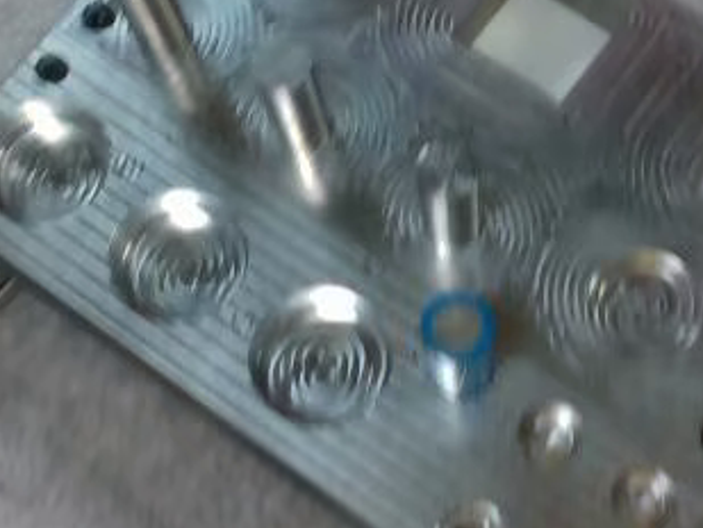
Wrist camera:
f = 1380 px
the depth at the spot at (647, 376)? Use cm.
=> 38 centimetres
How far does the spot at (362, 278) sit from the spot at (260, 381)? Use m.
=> 0.04 metres
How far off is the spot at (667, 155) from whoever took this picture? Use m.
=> 0.39 metres
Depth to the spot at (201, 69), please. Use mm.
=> 411 millimetres
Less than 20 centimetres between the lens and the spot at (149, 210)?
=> nope
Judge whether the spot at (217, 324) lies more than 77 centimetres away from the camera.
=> nope
